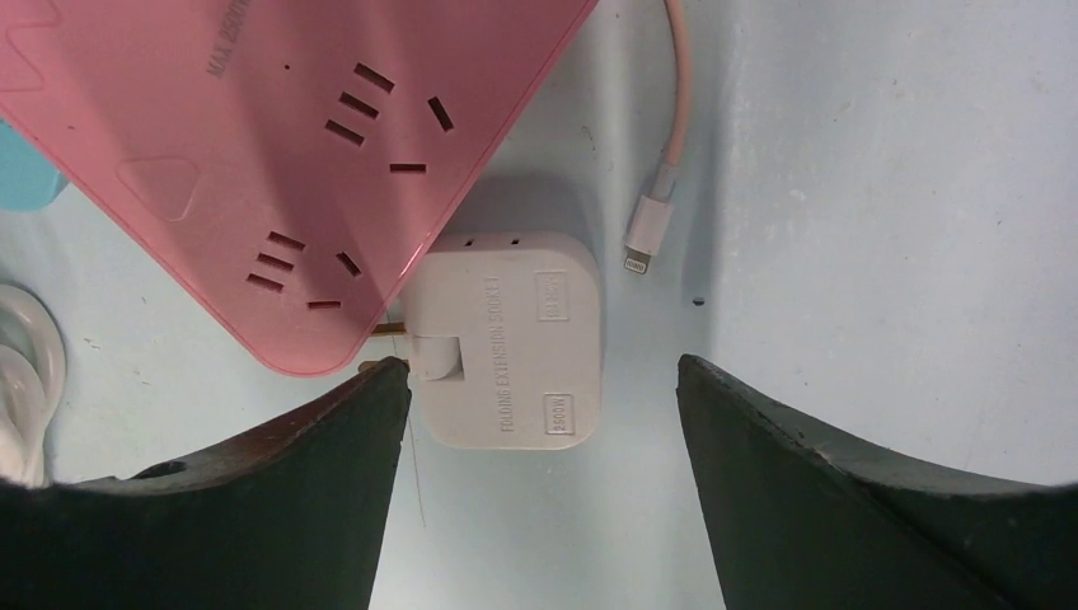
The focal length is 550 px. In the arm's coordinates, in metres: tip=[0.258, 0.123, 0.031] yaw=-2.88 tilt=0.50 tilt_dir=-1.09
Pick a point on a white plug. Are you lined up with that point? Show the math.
White plug: pixel (500, 298)
Where the gripper would land: (542, 366)
Offset right in the picture ≈ -0.011 m
Offset up in the picture ≈ 0.022 m
Picture right, in the arm's axes = (cos(yaw), sin(yaw)) = (cos(-2.88), sin(-2.88)) = (-0.966, -0.259)
Picture up, in the arm's axes = (-sin(yaw), cos(yaw)) = (0.259, -0.966)
Move = offset right × picture right + offset up × picture up = -0.011 × (-0.966, -0.259) + 0.022 × (0.259, -0.966) = (0.016, -0.018) m
Goal = tip + move = (0.258, 0.123) + (0.016, -0.018) = (0.274, 0.105) m
Distance to move = √(0.016² + (-0.018)²) = 0.024 m
Lined up (within 0.02 m)? 0.024 ≥ 0.02, so no
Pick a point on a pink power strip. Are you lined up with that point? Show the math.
Pink power strip: pixel (275, 130)
Where the gripper would land: (542, 366)
Offset right in the picture ≈ -0.051 m
Offset up in the picture ≈ 0.064 m
Picture right, in the arm's axes = (cos(yaw), sin(yaw)) = (cos(-2.88), sin(-2.88)) = (-0.966, -0.259)
Picture up, in the arm's axes = (-sin(yaw), cos(yaw)) = (0.259, -0.966)
Move = offset right × picture right + offset up × picture up = -0.051 × (-0.966, -0.259) + 0.064 × (0.259, -0.966) = (0.066, -0.049) m
Goal = tip + move = (0.258, 0.123) + (0.066, -0.049) = (0.324, 0.074) m
Distance to move = √(0.066² + (-0.049)²) = 0.082 m
Lined up (within 0.02 m)? 0.082 ≥ 0.02, so no
